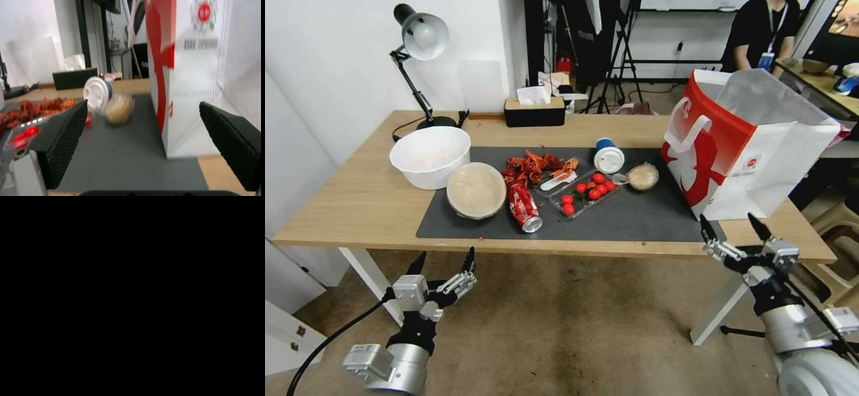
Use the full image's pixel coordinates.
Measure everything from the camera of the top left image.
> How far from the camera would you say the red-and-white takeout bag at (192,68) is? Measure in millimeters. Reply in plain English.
Seen from the camera, the red-and-white takeout bag at (192,68) lies at a depth of 216 mm.
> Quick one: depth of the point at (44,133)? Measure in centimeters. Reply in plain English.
The estimated depth of the point at (44,133) from the camera is 8 cm.
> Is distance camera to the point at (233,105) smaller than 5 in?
No.
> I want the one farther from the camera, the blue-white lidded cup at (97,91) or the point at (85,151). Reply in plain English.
Between the blue-white lidded cup at (97,91) and the point at (85,151), the greater distance from the camera belongs to the blue-white lidded cup at (97,91).
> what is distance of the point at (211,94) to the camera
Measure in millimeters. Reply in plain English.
The range from the camera to the point at (211,94) is 227 mm.
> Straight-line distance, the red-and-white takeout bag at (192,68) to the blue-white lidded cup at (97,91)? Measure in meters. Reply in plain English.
A string stretched from the red-and-white takeout bag at (192,68) to the blue-white lidded cup at (97,91) would measure 0.31 m.
